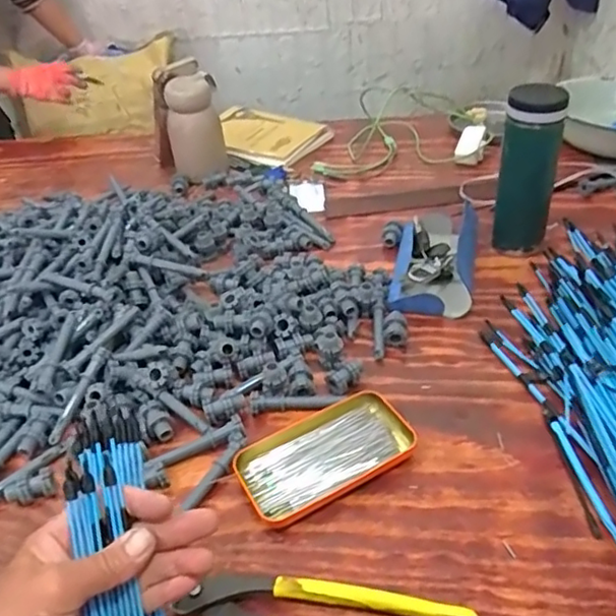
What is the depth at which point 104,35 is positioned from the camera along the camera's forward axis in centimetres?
201.2

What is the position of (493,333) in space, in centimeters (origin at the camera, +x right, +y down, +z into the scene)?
(18.8, 2.6, 62.4)

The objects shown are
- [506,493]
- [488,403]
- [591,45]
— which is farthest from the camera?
[591,45]

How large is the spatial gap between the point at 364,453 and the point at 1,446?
33.0 cm

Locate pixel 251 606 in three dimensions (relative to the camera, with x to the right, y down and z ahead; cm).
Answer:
(-3.9, 20.8, 42.9)

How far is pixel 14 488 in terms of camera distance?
519 mm

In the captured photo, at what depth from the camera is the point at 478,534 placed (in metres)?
0.465

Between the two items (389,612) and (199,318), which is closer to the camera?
(389,612)

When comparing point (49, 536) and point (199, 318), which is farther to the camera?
point (199, 318)

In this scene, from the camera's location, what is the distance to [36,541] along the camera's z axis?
0.364 meters

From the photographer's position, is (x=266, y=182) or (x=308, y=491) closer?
(x=308, y=491)

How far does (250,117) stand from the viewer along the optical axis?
113.1cm

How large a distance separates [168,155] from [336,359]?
1.926 feet

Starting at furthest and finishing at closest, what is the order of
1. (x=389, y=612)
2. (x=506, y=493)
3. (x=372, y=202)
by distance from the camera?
(x=372, y=202) > (x=506, y=493) > (x=389, y=612)

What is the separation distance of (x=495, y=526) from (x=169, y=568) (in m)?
0.246

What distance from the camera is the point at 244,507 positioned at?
1.641 feet

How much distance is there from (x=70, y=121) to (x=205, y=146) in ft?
3.305

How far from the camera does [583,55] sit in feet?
5.179

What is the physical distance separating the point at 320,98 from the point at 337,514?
186.5cm

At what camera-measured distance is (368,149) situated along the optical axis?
1017mm

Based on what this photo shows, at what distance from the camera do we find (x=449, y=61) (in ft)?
6.678

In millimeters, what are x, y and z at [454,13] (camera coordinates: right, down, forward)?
(465, -931, 1945)

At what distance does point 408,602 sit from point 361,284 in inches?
13.73
